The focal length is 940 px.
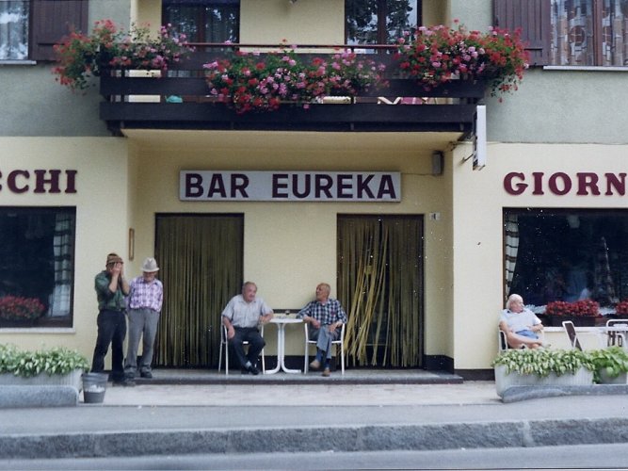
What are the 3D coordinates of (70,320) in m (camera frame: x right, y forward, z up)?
(-3.45, 13.33, -1.20)

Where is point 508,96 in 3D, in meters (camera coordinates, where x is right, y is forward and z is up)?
(2.77, 13.45, 1.98)

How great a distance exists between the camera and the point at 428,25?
14069mm

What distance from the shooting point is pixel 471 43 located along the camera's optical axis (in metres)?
12.4

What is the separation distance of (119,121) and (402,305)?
16.6 ft

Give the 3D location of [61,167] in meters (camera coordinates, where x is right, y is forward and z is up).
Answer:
(-3.54, 13.25, 0.96)

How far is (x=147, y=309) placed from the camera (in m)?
12.6

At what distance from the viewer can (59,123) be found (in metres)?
13.3

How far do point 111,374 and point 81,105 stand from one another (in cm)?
377

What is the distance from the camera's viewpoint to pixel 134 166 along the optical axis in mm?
13755

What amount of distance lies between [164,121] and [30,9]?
272 cm

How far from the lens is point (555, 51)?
538 inches

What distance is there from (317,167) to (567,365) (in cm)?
496

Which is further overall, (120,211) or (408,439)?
(120,211)

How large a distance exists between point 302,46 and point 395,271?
12.5ft

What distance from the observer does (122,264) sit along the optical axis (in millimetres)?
12381

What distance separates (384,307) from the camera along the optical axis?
47.2ft

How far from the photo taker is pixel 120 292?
12.2 meters

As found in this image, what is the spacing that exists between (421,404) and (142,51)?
5.73 meters

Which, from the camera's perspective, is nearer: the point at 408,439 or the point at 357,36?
the point at 408,439
